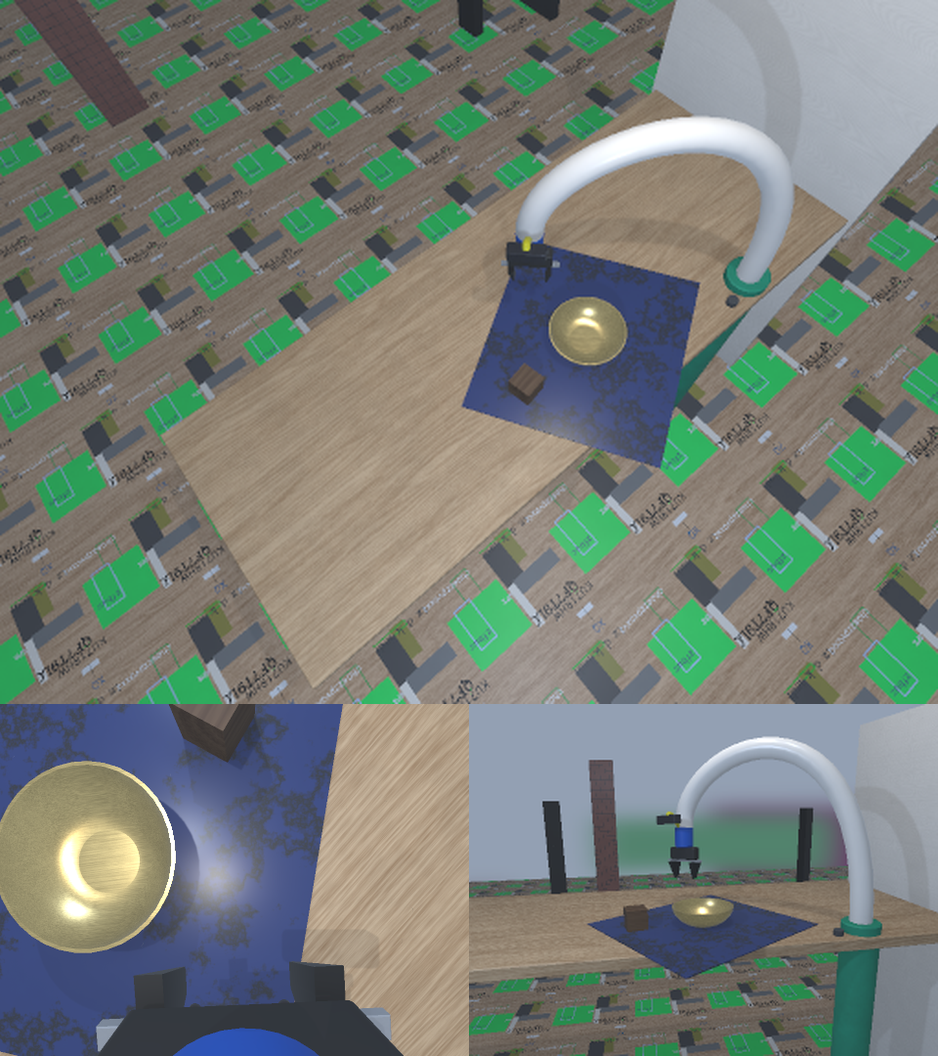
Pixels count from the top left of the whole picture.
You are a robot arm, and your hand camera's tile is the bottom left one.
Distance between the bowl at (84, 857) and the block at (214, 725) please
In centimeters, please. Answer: 17 cm
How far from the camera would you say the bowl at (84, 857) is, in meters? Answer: 0.24 m
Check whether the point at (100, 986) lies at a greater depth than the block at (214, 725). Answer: yes
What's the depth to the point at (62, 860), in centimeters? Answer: 23 cm
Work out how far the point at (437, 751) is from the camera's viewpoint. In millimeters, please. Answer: 232 mm
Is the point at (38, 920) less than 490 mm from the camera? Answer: yes
